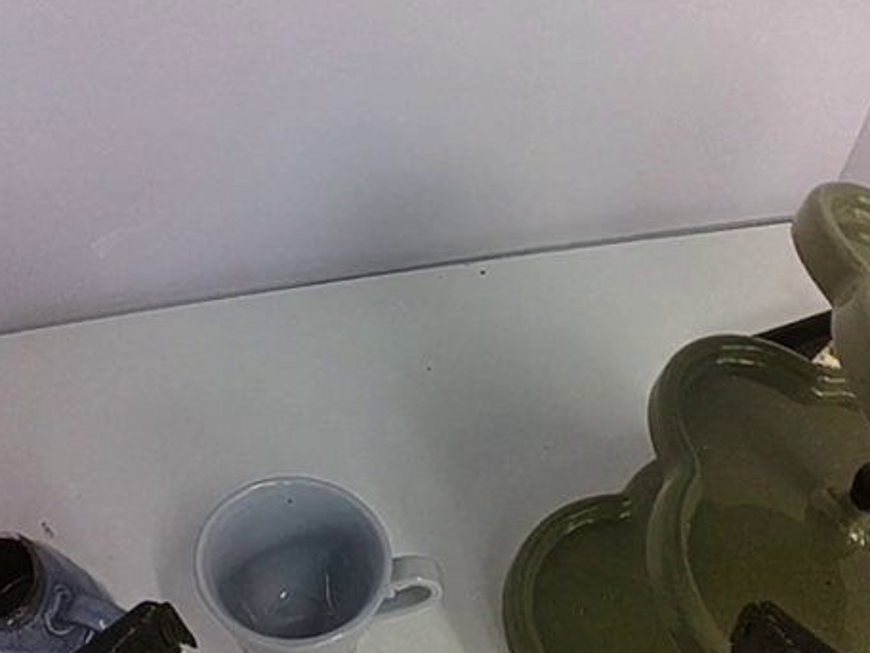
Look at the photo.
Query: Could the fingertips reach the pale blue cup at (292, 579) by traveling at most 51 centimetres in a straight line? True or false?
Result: true
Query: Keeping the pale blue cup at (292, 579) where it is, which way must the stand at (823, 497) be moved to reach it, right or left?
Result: left
